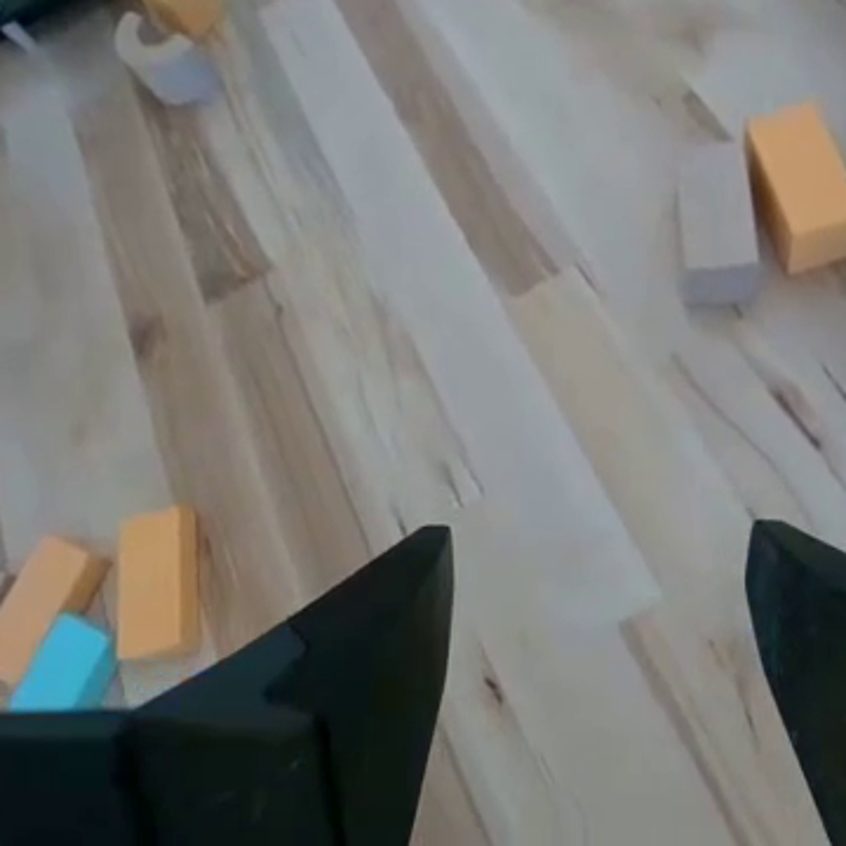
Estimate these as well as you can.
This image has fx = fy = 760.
Query: If x runs from the photo's left edge rightward, is the orange block located at (x=814, y=210)'s x minus the tan block located at (x=156, y=544)'s x negative?
Result: no
Query: Looking at a see-through print of this image from behind, is the orange block located at (x=814, y=210) to the right or left of the tan block located at (x=156, y=544)?
Result: left
Query: If you crop this photo a little at a time from the bottom edge, which of the orange block located at (x=814, y=210) or the tan block located at (x=156, y=544) gets cut off first?
Result: the tan block
